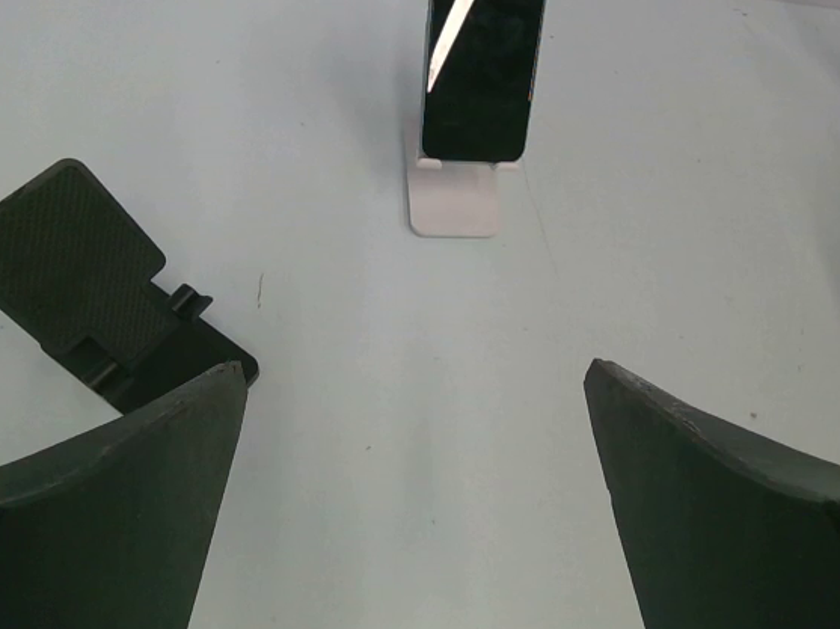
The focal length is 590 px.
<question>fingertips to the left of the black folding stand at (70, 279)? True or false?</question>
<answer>false</answer>
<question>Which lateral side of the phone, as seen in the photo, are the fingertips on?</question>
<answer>left</answer>
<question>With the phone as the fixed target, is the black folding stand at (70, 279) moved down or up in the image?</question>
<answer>up</answer>
